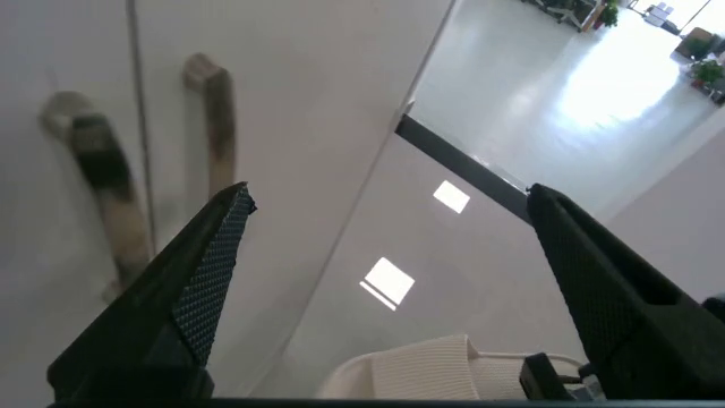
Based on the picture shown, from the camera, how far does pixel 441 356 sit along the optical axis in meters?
0.284

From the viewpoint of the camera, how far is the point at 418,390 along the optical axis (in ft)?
0.897

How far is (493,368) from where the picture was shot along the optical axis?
30.9 centimetres

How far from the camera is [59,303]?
0.431ft

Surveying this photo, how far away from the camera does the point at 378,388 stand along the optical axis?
27.7cm

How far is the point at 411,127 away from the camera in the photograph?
1.876 meters

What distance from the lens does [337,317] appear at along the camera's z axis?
102.5 cm

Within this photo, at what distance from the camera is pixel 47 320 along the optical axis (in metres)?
0.130

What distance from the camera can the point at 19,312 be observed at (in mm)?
119
